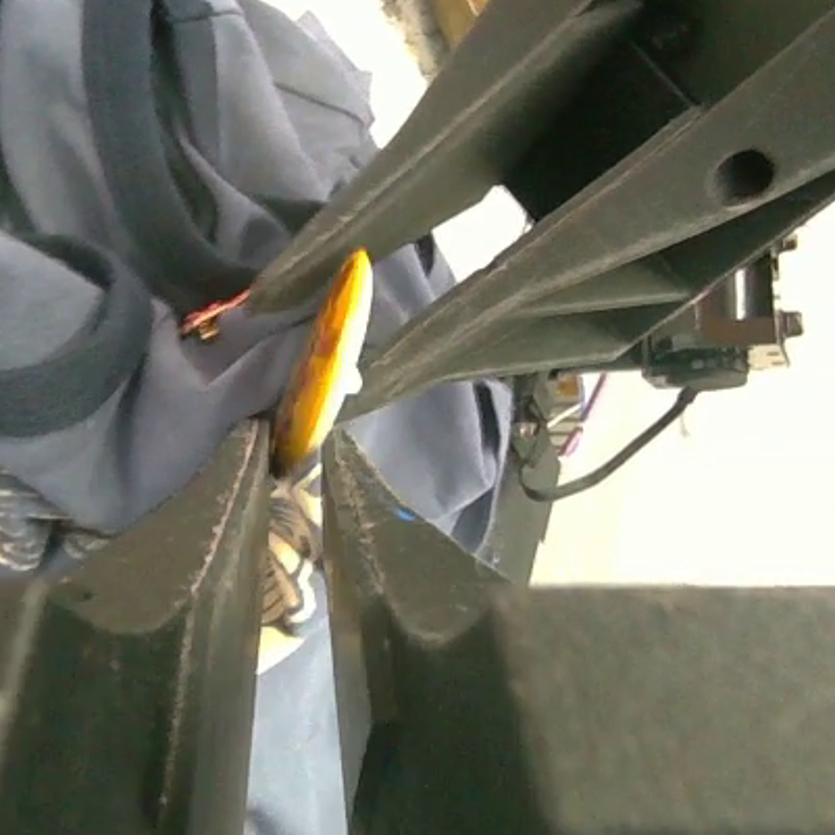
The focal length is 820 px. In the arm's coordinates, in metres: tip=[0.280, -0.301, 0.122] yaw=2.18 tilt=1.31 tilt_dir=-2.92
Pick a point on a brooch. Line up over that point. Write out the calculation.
Brooch: pixel (321, 357)
Spot straight below the gripper: (103, 456)
Gap right in the picture ≈ -0.011 m (as if seen from straight overhead; perspective puts the point's pixel right of the landing spot)
Gap up in the picture ≈ 0.012 m
Picture right, in the arm's axes = (cos(yaw), sin(yaw)) = (cos(2.18), sin(2.18)) = (-0.572, 0.820)
Picture up, in the arm's axes = (-sin(yaw), cos(yaw)) = (-0.820, -0.572)
Move = gap right * picture right + gap up * picture up = -0.011 * (-0.572, 0.820) + 0.012 * (-0.820, -0.572) = (-0.004, -0.016) m
Target = tip + move = (0.280, -0.301) + (-0.004, -0.016) = (0.276, -0.317) m
Length of the move = sqrt((-0.004)^2 + (-0.016)^2) = 0.016 m
Lined up already (within 0.02 m)? 0.016 < 0.02, so yes
